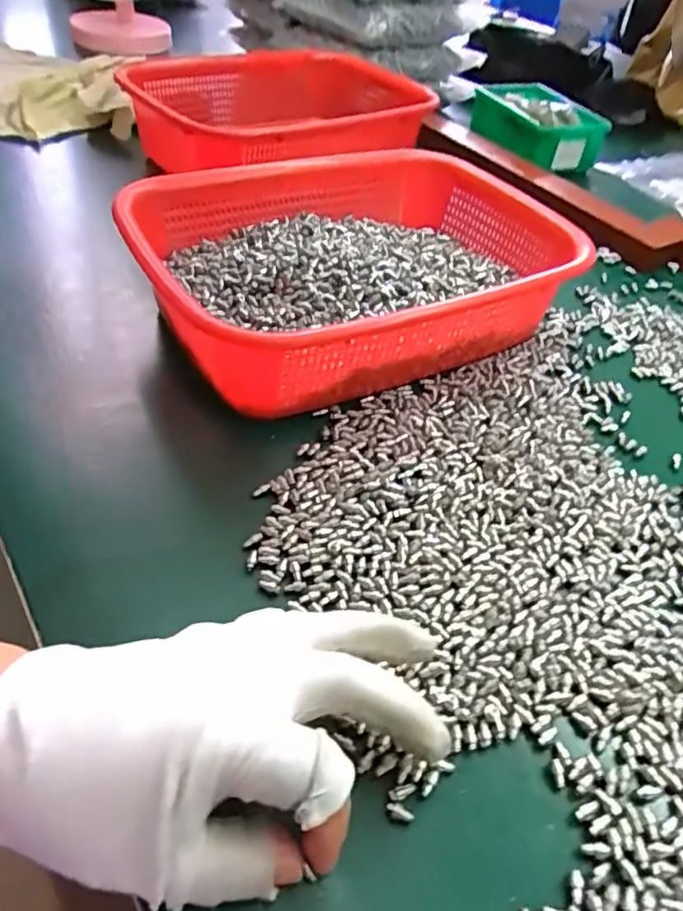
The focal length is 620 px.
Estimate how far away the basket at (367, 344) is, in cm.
42.8
